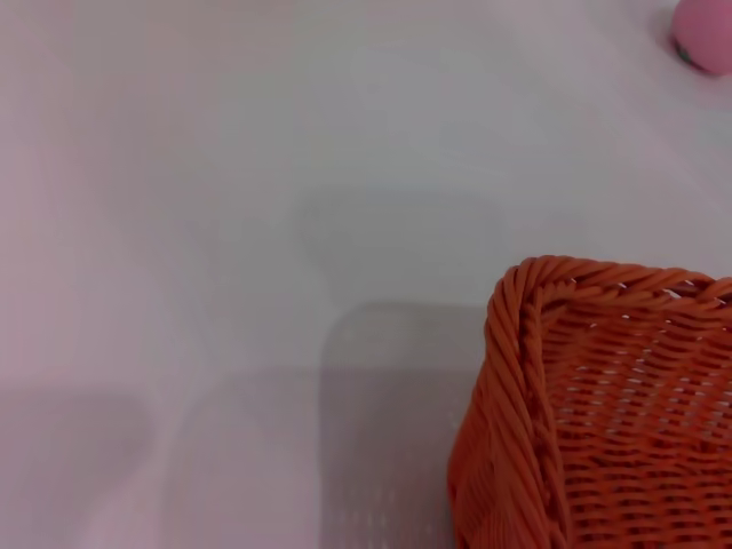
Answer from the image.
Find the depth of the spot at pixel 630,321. Close to 0.230 metres.
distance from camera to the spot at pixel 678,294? Looks like 0.224 metres.
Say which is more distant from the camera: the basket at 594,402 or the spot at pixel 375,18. The more distant is the spot at pixel 375,18.
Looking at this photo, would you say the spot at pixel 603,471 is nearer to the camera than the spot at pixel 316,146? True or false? True.
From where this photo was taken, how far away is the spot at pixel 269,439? About 0.239 metres from the camera.
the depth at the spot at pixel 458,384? Looks like 0.272 metres.
